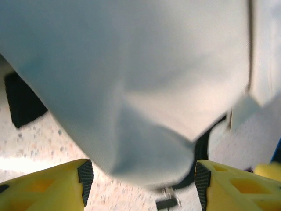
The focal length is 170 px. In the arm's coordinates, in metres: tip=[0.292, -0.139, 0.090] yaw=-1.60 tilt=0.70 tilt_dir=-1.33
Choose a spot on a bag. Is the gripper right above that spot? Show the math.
Bag: pixel (145, 88)
Spot straight below the gripper: (86, 122)
Error right in the picture: about 0.029 m
Error up in the picture: about 0.036 m
Picture right, in the arm's axes = (cos(yaw), sin(yaw)) = (cos(-1.60), sin(-1.60)) = (-0.029, -1.000)
Picture up, in the arm's axes = (-sin(yaw), cos(yaw)) = (1.000, -0.029)
Move = error right * picture right + error up * picture up = 0.029 * (-0.029, -1.000) + 0.036 * (1.000, -0.029) = (0.035, -0.030) m
Goal = tip + move = (0.292, -0.139) + (0.035, -0.030) = (0.327, -0.169) m
Distance to move = sqrt(0.035^2 + (-0.030)^2) = 0.046 m
Lined up (within 0.02 m)? 0.046 >= 0.02, so no
